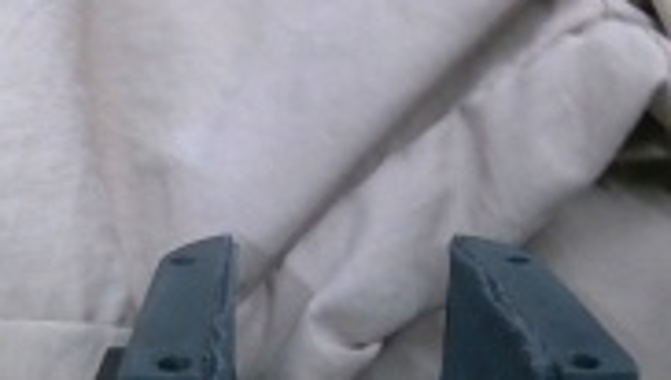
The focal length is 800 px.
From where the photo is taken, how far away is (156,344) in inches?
3.05

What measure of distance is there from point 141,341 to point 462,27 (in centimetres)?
9.1

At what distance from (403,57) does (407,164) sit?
1.9 centimetres

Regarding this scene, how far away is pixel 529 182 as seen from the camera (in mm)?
135

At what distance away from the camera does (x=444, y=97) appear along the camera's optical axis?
0.150 meters

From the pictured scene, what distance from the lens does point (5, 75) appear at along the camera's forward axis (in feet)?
0.496

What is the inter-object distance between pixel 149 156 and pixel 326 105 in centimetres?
3.2

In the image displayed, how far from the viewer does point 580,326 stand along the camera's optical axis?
83 millimetres

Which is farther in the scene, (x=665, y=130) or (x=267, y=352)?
(x=665, y=130)

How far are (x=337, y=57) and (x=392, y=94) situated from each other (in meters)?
0.013

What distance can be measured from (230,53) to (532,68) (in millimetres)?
55

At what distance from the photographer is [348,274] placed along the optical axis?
0.424 feet

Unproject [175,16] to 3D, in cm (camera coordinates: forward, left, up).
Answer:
(16.2, 3.2, 3.4)

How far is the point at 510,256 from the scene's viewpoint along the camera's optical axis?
0.101m

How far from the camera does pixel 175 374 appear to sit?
0.073 m

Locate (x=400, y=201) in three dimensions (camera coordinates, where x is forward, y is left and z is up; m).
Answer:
(0.137, -0.011, -0.002)

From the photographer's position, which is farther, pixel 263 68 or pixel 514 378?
pixel 263 68

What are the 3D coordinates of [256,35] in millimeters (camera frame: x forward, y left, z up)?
(155, 15, 29)

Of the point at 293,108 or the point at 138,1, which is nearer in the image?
the point at 293,108

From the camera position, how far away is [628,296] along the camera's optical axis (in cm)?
15.1

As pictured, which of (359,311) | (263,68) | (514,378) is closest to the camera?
(514,378)

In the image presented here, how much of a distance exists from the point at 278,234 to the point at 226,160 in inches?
0.63

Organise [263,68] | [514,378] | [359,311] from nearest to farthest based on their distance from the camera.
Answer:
[514,378] → [359,311] → [263,68]
